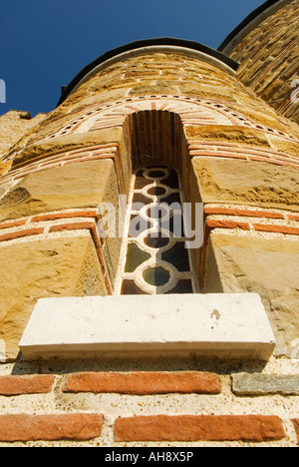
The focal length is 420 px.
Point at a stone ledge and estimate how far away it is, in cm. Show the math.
Position in the image: (149, 327)
Endpoints: (25, 329), (270, 327)
Apparent span = sqrt((270 - 25)^2 + (329 - 327)^2) = 245 px
Physical span ≈ 40.6 cm
Depth = focal length * physical span / apparent span = 420 * 40.6 / 245 = 69.6 cm
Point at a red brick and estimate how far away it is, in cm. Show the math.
Position in the image: (198, 427)
Endpoints: (115, 429), (282, 427)
Apparent span = sqrt((282 - 115)^2 + (429 - 427)^2) = 167 px
Physical span ≈ 24.5 cm
Depth = focal length * physical span / apparent span = 420 * 24.5 / 167 = 61.6 cm
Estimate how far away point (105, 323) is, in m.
0.706
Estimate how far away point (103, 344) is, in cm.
68.1
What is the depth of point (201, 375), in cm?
68.2
